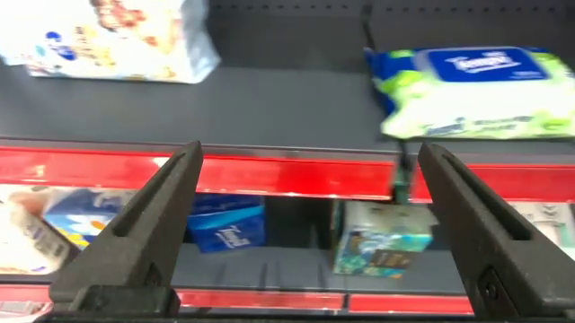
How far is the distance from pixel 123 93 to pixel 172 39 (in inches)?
3.58

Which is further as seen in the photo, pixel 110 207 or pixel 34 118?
pixel 110 207

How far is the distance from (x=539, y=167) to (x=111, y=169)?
408 millimetres

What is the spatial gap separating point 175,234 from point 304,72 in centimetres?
31.0

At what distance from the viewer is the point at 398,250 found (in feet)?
1.68

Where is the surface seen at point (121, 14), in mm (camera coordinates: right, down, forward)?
(-163, -146, 291)

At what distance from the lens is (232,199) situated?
1.831ft

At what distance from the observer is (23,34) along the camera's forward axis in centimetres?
31.1

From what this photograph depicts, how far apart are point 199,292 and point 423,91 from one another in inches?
22.00

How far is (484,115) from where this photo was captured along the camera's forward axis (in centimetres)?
26.9

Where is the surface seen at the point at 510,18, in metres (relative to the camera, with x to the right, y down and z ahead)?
(0.352, -0.229, 0.469)

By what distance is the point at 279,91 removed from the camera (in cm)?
34.5

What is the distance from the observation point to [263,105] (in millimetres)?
327

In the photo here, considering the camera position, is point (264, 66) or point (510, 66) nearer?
point (510, 66)

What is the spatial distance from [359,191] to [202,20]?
256 mm

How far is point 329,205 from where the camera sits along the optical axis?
725 mm

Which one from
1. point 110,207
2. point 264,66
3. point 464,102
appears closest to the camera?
point 464,102

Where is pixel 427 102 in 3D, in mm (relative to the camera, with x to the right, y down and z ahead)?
(125, -54, 267)

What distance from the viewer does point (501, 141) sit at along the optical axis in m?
0.29

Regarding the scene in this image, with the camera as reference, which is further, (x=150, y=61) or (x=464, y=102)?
(x=150, y=61)

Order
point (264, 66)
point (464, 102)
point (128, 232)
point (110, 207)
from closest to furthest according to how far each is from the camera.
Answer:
point (128, 232)
point (464, 102)
point (264, 66)
point (110, 207)

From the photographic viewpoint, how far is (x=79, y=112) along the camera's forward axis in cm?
31.7

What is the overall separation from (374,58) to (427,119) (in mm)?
114
